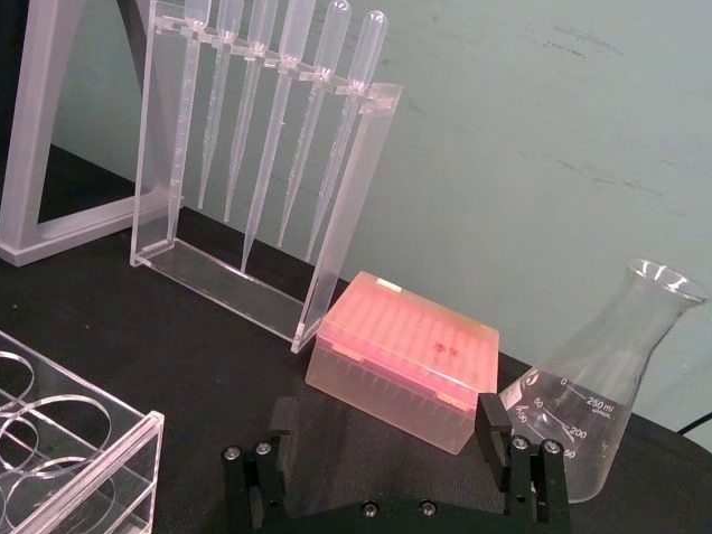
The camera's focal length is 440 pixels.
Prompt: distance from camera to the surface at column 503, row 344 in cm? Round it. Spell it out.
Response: seventy-four centimetres

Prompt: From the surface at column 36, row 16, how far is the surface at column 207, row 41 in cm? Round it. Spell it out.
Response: ten centimetres

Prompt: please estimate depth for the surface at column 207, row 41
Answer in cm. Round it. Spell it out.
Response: twenty-seven centimetres

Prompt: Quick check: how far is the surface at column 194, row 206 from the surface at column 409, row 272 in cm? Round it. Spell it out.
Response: forty-three centimetres

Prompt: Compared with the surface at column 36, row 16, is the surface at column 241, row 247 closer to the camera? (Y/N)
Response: N

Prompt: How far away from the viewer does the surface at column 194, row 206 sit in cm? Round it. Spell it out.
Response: eighty-four centimetres

